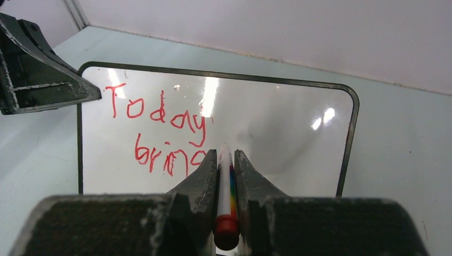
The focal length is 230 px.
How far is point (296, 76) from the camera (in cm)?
51.6
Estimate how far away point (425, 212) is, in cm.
31.1
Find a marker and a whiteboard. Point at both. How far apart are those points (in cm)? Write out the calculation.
Marker: pixel (226, 230), depth ≈ 7.3 cm
Whiteboard: pixel (168, 112), depth ≈ 24.6 cm
Gap in the image plane ≈ 8.1 cm
Depth gap = 24.6 − 7.3 = 17.3 cm
Total distance = √(gap in the image plane² + depth gap²) = √(8.1² + 17.3²) = 19.1 cm
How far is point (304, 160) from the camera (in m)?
0.23
